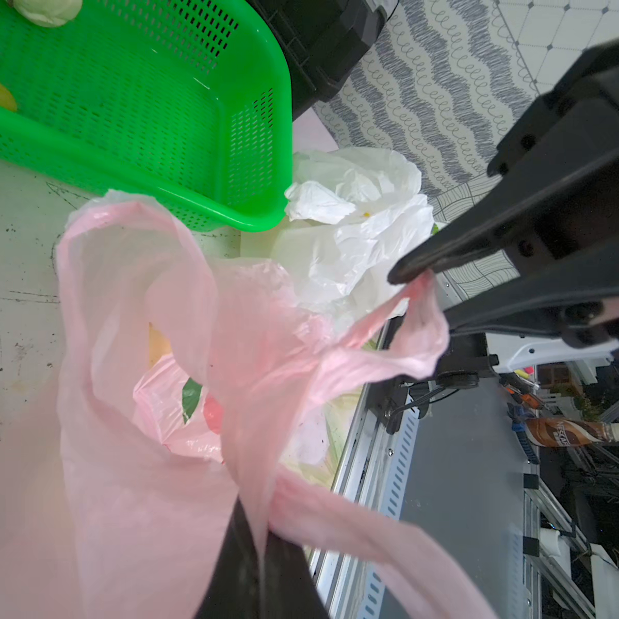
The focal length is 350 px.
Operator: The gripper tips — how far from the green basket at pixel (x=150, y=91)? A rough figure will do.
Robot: 0.43 meters.
